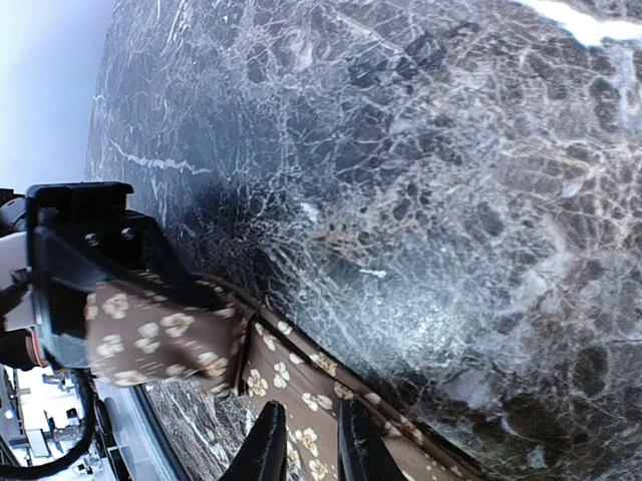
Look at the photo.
The surface at (214, 334) is at a depth of 4.6 in.
The surface at (266, 168) is at a depth of 4.8 in.
The camera sees the surface at (50, 244) at a depth of 4.6 in.
Looking through the camera, the surface at (191, 306) is about 4.5 in away.
The surface at (245, 181) is at a depth of 5.2 in.
Along the camera's viewing axis, the surface at (331, 304) is 4.0 in out.
